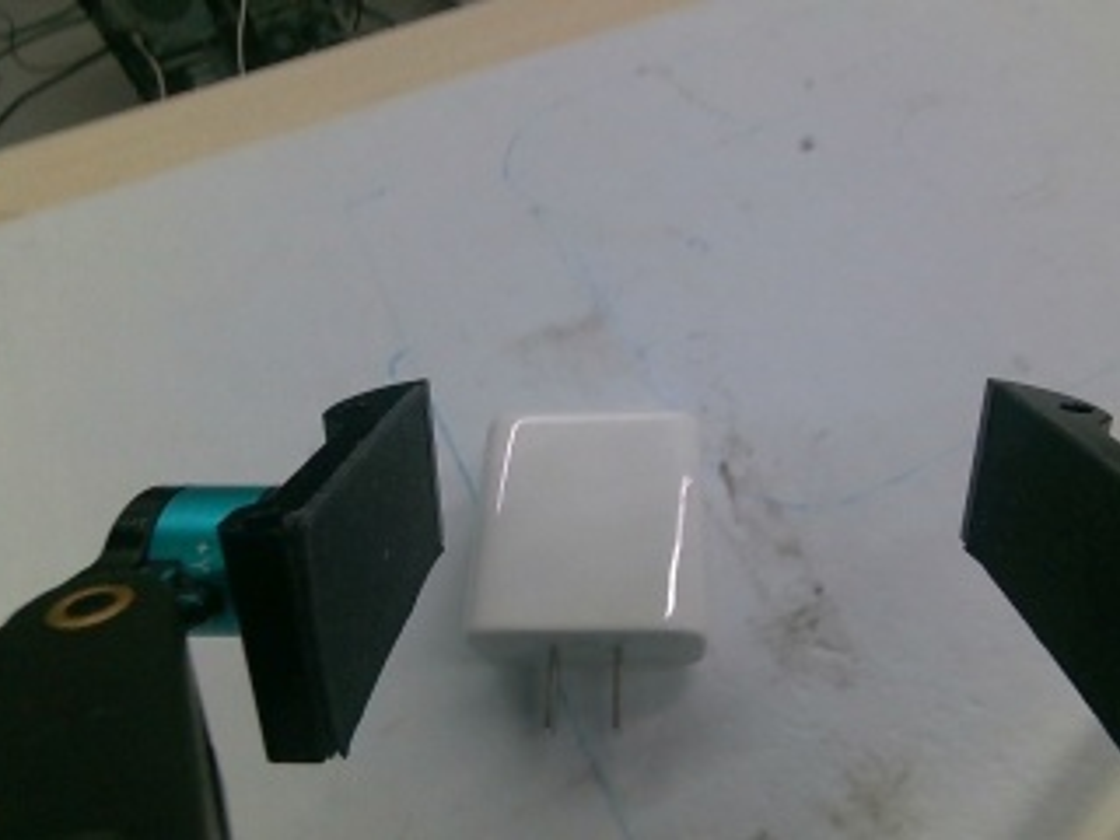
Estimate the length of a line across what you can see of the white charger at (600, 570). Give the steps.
Actual size ≈ 4.5 cm
Edge pixels: (474, 570), (701, 570)
Size in the image = 701 - 474 = 227 px
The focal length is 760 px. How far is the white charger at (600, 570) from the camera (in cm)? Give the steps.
Depth = focal length × actual size / size in the image = 760 × 4.5 / 227 = 15.1 cm
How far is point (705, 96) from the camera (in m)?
0.266
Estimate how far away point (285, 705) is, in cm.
7.4
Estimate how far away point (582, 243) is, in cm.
23.1
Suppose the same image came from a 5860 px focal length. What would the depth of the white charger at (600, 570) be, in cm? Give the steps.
Depth = focal length × actual size / size in the image = 5860 × 4.5 / 227 = 116.2 cm
